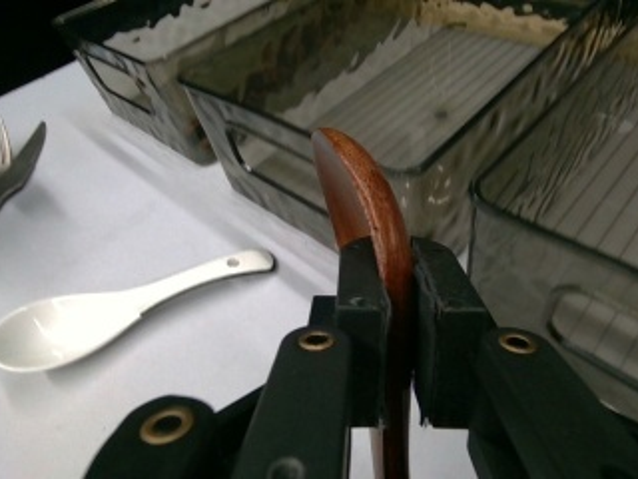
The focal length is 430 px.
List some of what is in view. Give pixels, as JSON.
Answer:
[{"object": "brown wooden spoon", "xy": [357, 196]}]

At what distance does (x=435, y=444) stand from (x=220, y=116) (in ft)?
0.577

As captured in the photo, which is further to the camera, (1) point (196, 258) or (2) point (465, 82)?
(2) point (465, 82)

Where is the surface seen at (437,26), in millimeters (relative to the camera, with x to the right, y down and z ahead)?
(102, -182, 364)

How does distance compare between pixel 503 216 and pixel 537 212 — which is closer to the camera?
pixel 503 216

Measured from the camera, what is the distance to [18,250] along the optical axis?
0.950 ft

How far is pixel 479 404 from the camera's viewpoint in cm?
6.9

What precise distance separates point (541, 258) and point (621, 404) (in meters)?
0.058

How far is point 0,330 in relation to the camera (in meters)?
0.214

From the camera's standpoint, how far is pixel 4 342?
211mm

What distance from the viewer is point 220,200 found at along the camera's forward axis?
278mm

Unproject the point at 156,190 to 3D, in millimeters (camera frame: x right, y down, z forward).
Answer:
(-109, -33, 300)

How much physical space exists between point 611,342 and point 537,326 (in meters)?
0.049

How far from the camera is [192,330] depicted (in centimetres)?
21.7

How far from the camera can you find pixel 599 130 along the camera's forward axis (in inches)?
9.26

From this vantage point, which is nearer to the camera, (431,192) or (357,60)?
(431,192)

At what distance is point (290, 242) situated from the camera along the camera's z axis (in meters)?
0.241

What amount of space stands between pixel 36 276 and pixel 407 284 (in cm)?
26.2
